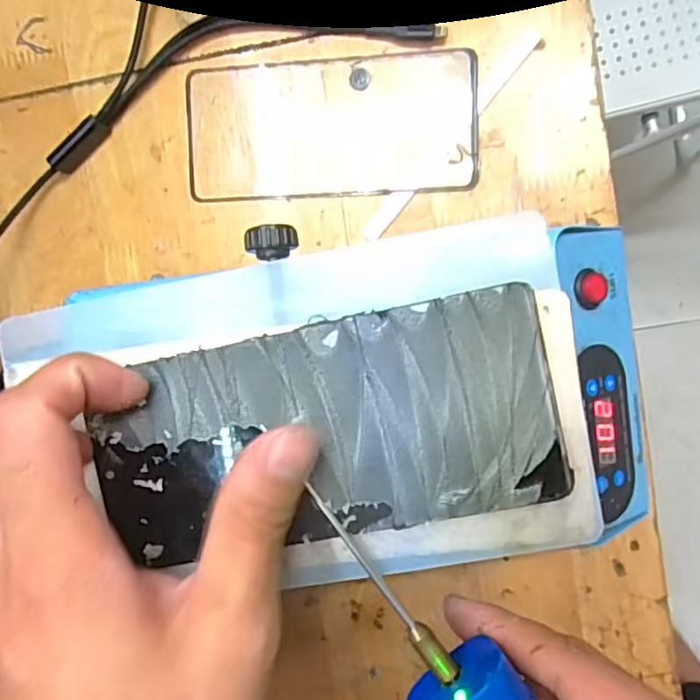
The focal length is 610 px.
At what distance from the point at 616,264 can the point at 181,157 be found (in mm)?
229

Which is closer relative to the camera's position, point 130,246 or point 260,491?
point 260,491

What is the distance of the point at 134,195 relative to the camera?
1.104 feet

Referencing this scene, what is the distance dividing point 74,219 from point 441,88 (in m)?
0.212

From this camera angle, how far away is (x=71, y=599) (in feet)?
0.515

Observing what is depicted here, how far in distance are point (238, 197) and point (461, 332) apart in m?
0.188

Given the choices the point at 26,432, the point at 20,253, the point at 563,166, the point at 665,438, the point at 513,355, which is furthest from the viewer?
the point at 665,438

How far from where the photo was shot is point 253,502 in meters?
0.176

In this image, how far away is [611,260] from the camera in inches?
10.54

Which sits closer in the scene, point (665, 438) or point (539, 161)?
point (539, 161)

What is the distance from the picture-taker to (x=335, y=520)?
0.199m

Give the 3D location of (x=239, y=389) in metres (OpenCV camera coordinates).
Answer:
(-0.037, 0.013, 0.201)

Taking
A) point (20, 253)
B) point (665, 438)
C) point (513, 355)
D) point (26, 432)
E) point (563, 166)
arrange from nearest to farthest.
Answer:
point (26, 432) < point (513, 355) < point (563, 166) < point (20, 253) < point (665, 438)

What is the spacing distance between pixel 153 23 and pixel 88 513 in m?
0.267

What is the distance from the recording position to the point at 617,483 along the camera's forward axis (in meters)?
0.264

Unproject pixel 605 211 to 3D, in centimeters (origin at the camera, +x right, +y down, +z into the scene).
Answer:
(13.1, -7.1, 31.2)

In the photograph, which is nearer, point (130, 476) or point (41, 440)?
point (41, 440)

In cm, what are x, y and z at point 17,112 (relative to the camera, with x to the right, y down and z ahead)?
(-18.5, -13.2, 33.9)

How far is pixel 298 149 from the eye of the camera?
0.326 m

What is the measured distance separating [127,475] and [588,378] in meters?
0.186

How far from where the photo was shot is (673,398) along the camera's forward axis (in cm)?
98.6

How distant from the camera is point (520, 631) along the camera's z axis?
0.198 m

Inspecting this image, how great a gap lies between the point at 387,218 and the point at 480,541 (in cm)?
18.4
